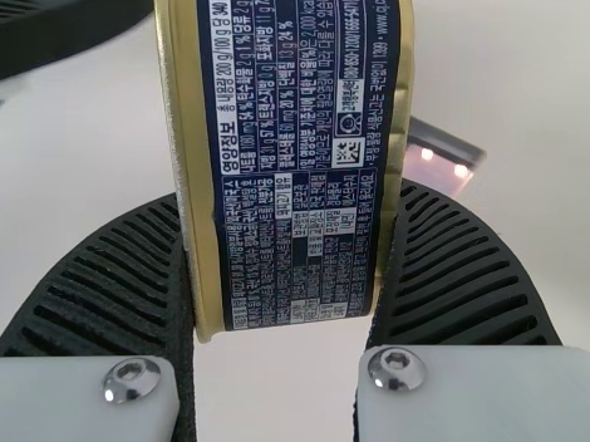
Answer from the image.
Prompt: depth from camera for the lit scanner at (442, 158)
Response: 291 millimeters.

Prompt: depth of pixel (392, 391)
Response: That's 61 millimeters.

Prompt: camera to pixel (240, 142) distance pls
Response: It's 89 millimeters away.

